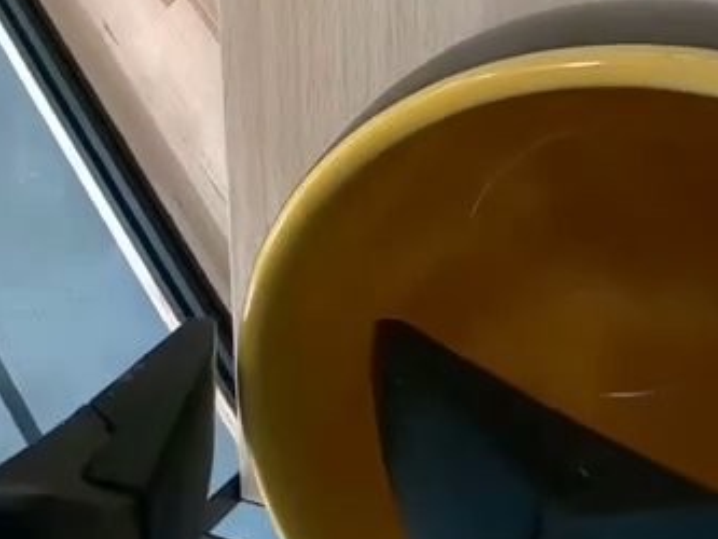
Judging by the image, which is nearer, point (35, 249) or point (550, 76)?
point (550, 76)

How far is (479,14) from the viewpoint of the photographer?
0.604 feet

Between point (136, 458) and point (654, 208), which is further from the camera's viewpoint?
point (654, 208)

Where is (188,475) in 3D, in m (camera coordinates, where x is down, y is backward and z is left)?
(0.023, -0.076, 0.019)

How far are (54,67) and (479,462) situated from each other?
14.44 inches

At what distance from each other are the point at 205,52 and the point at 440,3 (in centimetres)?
18.7

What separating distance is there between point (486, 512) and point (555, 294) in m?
0.098

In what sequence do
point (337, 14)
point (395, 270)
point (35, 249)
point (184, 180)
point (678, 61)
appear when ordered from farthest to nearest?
1. point (35, 249)
2. point (184, 180)
3. point (337, 14)
4. point (395, 270)
5. point (678, 61)

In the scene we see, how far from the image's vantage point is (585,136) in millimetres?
150

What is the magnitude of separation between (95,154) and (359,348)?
0.282 m

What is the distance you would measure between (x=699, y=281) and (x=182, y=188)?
0.262 meters

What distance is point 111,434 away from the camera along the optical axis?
0.065 meters

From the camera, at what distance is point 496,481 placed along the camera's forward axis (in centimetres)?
7.1

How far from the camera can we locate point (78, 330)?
4.592ft

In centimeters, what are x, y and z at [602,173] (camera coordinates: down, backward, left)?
(-2.0, -15.5, -5.0)

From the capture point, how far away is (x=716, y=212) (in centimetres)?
15.9

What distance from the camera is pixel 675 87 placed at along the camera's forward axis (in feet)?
0.314

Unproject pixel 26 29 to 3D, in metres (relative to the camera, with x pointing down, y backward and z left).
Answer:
(-0.136, -0.364, 0.187)

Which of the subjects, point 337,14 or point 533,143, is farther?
point 337,14

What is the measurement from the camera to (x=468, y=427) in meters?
0.076

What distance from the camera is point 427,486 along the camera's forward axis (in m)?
0.087

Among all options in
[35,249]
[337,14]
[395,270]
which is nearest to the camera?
[395,270]
